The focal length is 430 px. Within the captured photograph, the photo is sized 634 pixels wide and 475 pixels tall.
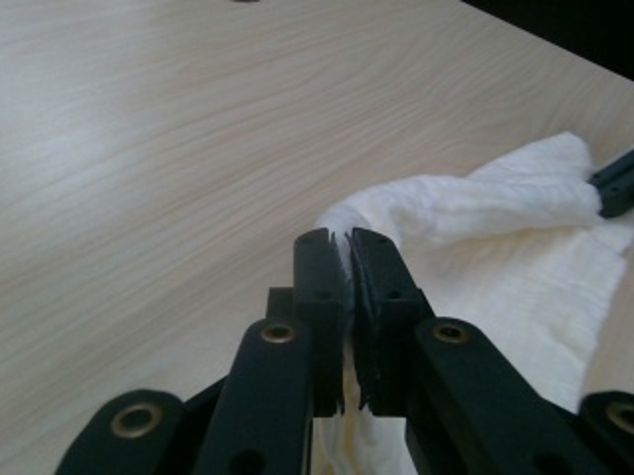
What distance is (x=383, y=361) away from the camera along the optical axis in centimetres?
7.5

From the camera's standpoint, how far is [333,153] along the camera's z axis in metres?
0.264

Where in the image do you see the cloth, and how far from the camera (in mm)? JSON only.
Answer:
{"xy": [492, 246], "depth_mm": 231}

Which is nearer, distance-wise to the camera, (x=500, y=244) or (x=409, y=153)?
(x=500, y=244)

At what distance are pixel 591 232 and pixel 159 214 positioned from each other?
0.790 feet

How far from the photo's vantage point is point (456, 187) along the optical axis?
20.8cm

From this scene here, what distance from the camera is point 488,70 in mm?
399

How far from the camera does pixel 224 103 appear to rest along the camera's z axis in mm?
274

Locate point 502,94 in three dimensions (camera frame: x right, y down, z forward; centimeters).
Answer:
(15.7, -12.2, 37.1)

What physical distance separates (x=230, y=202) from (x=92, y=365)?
10.0 cm

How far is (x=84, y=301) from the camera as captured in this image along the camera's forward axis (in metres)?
0.165

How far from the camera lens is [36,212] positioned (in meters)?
0.187

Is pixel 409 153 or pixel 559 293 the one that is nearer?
pixel 559 293

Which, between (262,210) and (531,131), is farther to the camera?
(531,131)

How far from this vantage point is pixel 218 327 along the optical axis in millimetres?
171

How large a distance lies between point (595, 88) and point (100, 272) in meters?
0.464

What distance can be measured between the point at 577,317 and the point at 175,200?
20.3 cm

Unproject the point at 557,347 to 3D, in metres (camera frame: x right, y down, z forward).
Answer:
(0.107, 0.049, 0.195)
